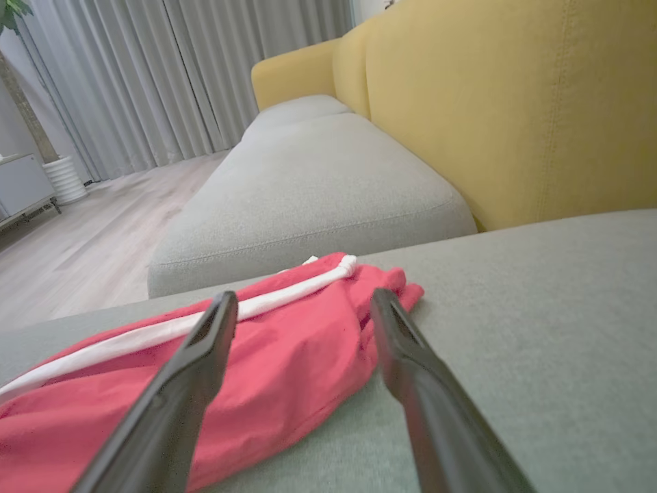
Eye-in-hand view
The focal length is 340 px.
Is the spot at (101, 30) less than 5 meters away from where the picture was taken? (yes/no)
Yes
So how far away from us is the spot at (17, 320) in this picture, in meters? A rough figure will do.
1.13 meters
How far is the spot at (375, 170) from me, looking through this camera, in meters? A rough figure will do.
0.65 meters
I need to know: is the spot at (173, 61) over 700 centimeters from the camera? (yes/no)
No
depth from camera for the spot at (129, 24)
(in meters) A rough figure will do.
2.89 meters
